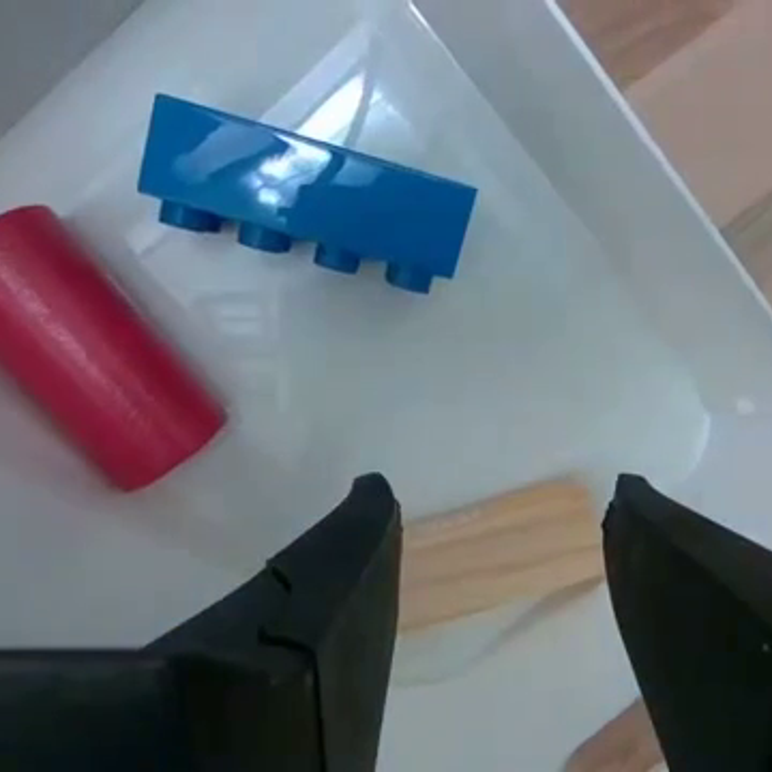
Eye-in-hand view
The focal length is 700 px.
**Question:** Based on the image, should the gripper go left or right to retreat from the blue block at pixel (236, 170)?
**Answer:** Right.

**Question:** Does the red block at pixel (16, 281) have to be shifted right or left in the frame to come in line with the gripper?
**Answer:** Right.

